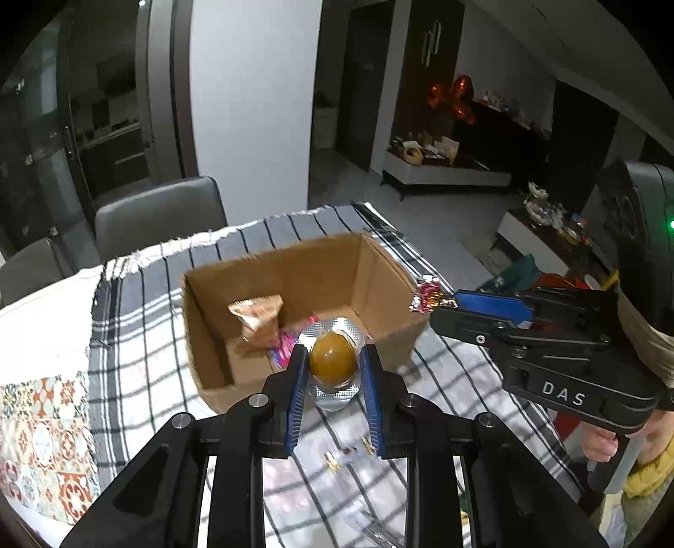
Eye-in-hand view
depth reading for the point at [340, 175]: 2.58 m
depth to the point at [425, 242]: 1.86 m
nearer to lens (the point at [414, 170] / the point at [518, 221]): the point at [518, 221]
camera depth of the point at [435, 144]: 2.20 m
